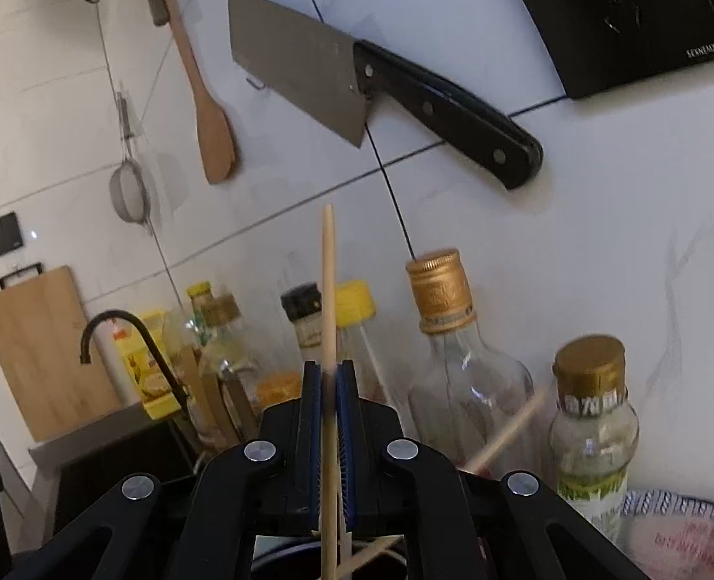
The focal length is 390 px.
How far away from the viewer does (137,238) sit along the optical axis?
84.9 cm

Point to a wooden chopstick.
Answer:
(329,286)

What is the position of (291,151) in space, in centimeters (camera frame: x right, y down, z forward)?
(-5.6, -12.0, 32.3)

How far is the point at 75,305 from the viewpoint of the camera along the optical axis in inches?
28.86

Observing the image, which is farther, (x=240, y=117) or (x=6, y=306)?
(x=6, y=306)

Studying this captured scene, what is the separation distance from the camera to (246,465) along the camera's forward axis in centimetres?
7.2

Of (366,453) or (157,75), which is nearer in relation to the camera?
(366,453)

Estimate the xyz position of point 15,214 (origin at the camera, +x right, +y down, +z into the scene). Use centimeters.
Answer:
(-79.7, -17.3, 65.2)

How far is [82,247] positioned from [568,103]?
96.6 cm

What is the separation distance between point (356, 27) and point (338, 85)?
0.04 metres

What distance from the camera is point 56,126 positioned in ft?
2.33

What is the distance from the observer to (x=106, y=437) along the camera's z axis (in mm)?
721

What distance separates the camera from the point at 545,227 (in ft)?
0.61

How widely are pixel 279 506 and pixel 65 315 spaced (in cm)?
91.4

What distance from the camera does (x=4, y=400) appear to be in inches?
24.18

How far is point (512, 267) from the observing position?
0.691 ft

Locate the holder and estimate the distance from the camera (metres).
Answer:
(296, 567), 0.150 metres

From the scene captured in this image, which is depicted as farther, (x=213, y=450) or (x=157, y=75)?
(x=157, y=75)

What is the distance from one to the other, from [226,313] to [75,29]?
106.7 centimetres
